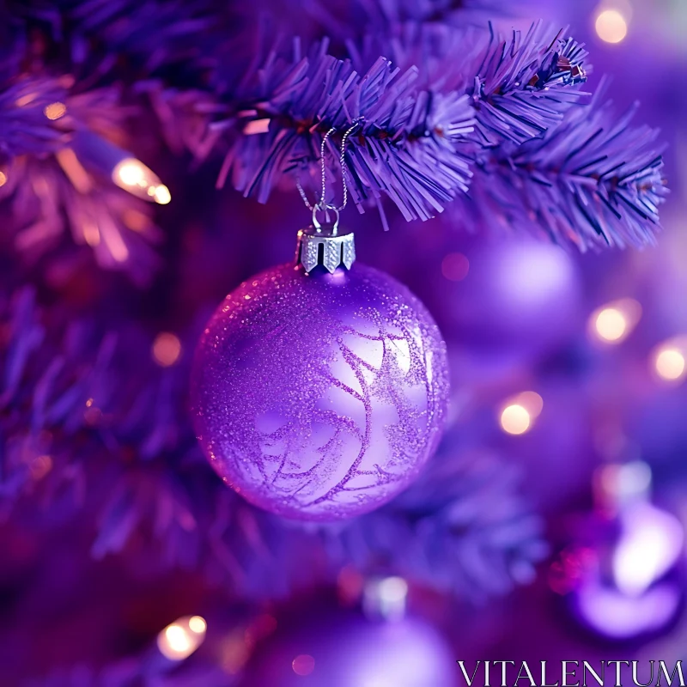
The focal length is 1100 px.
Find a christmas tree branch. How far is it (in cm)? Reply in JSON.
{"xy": [575, 181], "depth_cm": 30.5}
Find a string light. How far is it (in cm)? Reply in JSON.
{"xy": [140, 181], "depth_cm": 33.2}
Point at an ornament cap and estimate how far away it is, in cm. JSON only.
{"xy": [328, 250], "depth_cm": 29.7}
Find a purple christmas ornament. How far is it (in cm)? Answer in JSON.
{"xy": [320, 384], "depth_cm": 28.5}
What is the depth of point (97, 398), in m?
0.360
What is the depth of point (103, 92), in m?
0.329
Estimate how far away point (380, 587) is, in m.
0.397
